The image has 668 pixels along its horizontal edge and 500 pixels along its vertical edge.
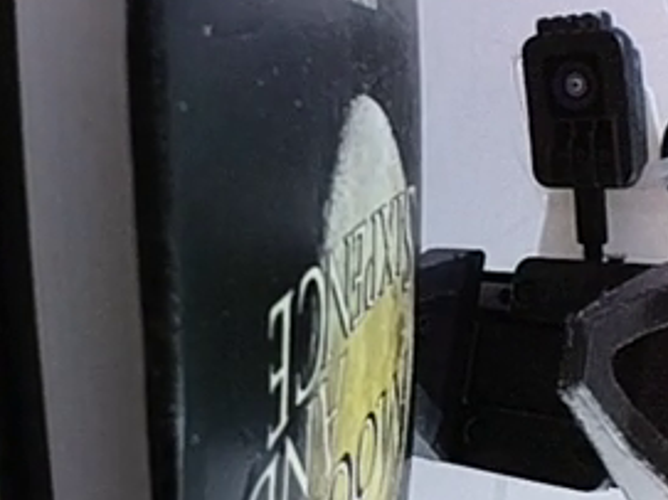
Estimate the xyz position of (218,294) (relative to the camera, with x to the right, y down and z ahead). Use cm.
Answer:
(-0.9, 0.4, 6.7)

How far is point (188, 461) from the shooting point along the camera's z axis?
2.44 inches

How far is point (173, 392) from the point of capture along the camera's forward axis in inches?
2.35

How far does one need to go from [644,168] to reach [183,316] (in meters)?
0.22

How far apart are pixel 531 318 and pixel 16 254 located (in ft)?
0.72

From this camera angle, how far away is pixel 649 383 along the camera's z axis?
0.22 meters

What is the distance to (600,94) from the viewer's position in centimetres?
25.0

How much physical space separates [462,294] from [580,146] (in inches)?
2.35

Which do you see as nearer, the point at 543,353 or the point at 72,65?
the point at 72,65

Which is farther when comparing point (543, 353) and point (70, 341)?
point (543, 353)

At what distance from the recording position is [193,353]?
62 mm

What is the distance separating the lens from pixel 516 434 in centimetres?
25.0

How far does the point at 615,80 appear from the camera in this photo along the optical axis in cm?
24.6

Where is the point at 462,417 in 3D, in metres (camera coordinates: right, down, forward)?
(0.041, 0.051, 0.257)

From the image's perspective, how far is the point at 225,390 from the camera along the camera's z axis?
6.9 centimetres

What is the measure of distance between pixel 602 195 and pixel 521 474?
8.8 centimetres

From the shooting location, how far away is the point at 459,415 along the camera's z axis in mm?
255

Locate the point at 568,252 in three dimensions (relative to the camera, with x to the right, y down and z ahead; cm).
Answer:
(7.8, 0.1, 27.2)

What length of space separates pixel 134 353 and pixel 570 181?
221mm

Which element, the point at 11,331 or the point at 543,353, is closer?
the point at 11,331

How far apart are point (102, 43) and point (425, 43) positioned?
378mm
